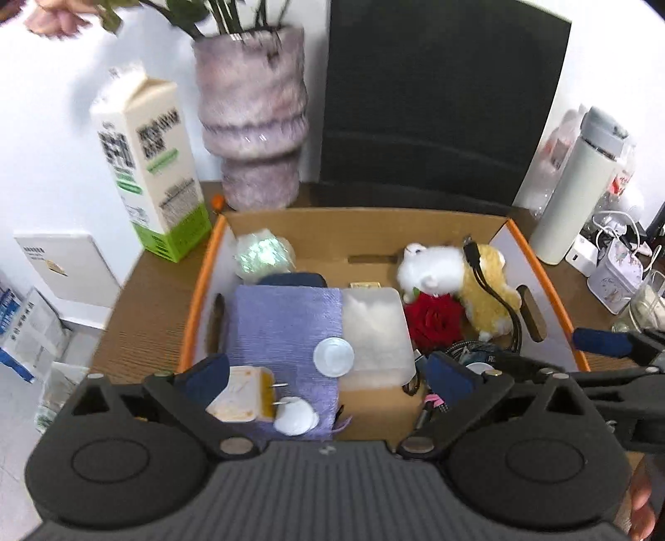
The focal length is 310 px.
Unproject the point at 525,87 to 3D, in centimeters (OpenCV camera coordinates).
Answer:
(20.5, -19.9, 23.0)

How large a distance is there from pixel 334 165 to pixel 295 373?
0.231 m

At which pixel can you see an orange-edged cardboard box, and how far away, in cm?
[199, 287], 23.2 cm

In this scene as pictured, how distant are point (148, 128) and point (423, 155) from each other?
286mm

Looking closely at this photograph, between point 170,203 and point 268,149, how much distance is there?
0.121 m

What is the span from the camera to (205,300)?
9.20 inches

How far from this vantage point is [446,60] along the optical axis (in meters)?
0.235

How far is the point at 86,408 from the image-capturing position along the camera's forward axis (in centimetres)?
6.4

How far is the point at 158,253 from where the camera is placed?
0.339m

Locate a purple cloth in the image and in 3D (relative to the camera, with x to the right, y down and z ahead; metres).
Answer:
(282, 328), at (-0.036, 0.039, 0.237)

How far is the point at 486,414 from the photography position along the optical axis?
71 mm

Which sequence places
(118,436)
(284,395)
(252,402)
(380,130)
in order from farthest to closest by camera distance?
(380,130) > (284,395) > (252,402) > (118,436)

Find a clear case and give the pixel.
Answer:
(374,328)

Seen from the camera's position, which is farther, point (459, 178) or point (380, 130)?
point (459, 178)

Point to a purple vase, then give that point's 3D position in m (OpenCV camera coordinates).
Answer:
[251, 120], at (-0.080, -0.161, 0.282)

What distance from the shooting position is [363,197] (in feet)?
1.194

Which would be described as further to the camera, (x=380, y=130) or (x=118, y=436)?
(x=380, y=130)

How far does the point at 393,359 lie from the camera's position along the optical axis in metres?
0.237

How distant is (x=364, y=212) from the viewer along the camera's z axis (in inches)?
12.06

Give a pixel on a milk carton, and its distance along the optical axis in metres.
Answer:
[149,183], 0.256 metres

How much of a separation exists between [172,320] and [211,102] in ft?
0.758

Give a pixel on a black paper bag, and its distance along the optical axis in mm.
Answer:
(436, 95), 265 mm

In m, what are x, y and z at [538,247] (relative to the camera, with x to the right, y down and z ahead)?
(0.299, -0.045, 0.372)
